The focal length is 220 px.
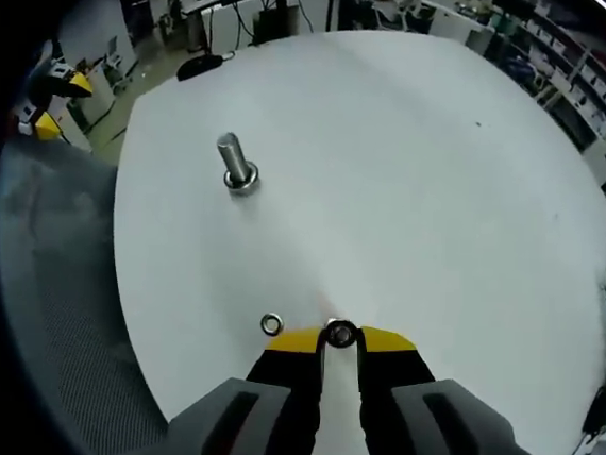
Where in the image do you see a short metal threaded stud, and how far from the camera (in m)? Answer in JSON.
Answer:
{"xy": [234, 163], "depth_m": 0.188}

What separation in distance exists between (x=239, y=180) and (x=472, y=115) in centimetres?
40.5

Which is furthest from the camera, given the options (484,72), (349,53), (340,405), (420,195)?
(484,72)

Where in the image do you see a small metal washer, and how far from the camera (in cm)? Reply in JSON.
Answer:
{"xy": [340, 334], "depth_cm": 11.1}

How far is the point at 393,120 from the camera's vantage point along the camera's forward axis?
26.8cm

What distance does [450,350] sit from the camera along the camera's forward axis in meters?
0.149

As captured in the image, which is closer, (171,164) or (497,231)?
(497,231)

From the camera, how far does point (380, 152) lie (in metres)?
0.242

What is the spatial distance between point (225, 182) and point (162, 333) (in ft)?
0.538

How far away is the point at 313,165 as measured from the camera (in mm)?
237

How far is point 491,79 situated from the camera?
387 millimetres

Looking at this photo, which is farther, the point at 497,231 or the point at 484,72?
the point at 484,72

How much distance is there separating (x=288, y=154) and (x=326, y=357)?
0.208 m

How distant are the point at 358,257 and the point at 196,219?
16.7 cm

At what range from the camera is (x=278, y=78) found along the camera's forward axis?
327 millimetres

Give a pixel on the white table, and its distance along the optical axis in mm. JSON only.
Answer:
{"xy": [421, 168], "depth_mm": 231}

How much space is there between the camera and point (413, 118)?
27.1 centimetres

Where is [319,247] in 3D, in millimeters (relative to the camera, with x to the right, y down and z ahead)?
(15, 17, 199)

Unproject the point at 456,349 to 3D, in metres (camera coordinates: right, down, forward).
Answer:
(0.137, 0.114, 0.149)

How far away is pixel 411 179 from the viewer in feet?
0.738
